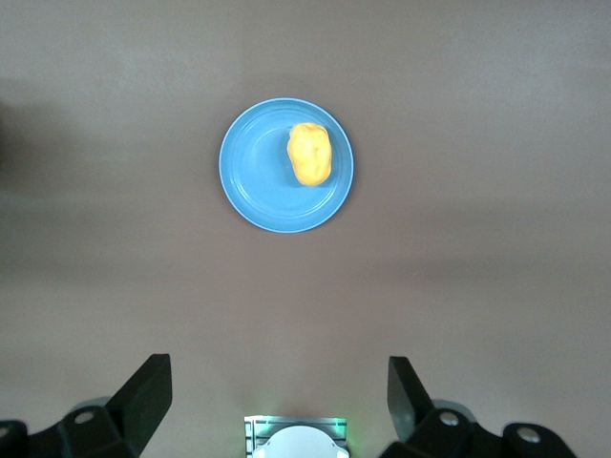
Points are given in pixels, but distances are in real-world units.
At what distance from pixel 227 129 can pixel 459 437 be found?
526mm

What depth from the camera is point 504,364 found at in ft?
2.138

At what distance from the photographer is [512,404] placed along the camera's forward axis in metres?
0.673

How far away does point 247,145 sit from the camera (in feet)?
1.812

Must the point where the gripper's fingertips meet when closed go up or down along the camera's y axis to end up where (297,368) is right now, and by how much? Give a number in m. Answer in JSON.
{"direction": "down", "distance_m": 0.190}

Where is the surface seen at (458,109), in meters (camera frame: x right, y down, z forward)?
(0.221, -0.177, 0.537)

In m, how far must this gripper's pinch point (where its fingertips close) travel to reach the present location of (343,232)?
0.438

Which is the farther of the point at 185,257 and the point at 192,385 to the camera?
the point at 192,385

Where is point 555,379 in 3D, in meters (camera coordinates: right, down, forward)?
(0.444, 0.267, 0.657)

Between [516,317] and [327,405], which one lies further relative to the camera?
[327,405]

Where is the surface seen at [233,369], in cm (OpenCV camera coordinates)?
(-13.5, 25.3, 66.9)

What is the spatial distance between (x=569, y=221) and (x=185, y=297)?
0.638 m

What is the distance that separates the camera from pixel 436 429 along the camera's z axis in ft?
0.329

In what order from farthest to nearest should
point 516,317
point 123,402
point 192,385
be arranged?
point 192,385, point 516,317, point 123,402

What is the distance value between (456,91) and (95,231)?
1.975 ft

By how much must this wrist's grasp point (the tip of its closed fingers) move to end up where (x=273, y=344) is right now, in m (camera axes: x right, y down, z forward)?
(-0.050, 0.143, 0.489)

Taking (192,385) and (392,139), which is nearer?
(392,139)

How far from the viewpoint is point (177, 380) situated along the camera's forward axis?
678 millimetres

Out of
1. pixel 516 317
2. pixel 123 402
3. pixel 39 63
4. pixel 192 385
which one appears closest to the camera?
pixel 123 402

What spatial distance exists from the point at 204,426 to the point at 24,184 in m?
0.530

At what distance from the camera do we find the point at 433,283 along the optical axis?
61.3 cm

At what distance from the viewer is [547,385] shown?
66.1 centimetres

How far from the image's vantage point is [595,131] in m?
0.542

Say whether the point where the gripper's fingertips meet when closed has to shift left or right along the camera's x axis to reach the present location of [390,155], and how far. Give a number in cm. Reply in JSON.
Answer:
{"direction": "right", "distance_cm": 13.6}

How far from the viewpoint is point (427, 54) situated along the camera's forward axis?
518mm

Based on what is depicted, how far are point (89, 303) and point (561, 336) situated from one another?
82.2cm

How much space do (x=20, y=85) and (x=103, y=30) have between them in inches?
6.04
